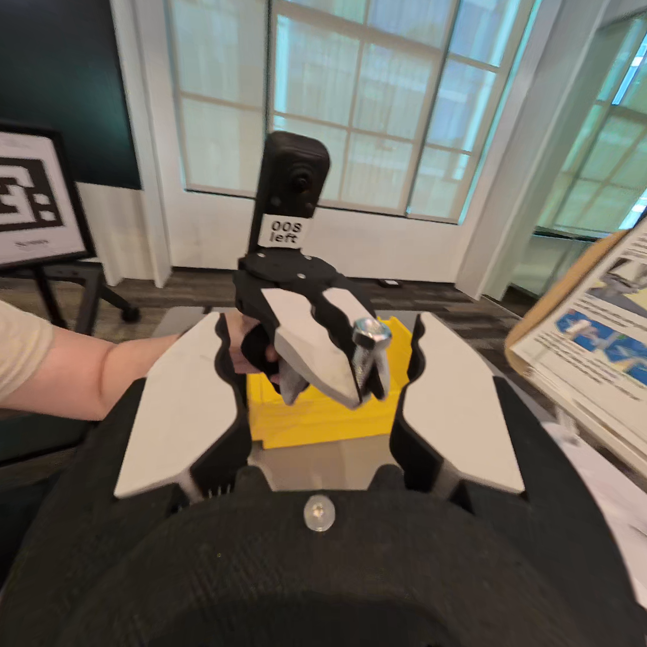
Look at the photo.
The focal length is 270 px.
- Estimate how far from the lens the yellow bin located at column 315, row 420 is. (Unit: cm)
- 36.2 cm
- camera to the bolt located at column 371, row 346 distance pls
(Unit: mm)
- 118 mm
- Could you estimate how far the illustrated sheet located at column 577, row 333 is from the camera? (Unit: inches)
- 14.1 in
